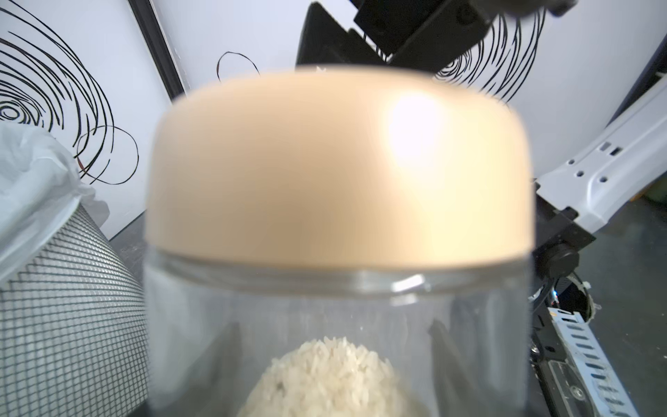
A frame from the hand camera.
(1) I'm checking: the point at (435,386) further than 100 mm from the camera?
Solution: No
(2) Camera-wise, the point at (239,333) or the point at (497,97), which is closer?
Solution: The point at (239,333)
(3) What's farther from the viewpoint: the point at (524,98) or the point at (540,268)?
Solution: The point at (524,98)
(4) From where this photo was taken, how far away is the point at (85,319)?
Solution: 124 mm
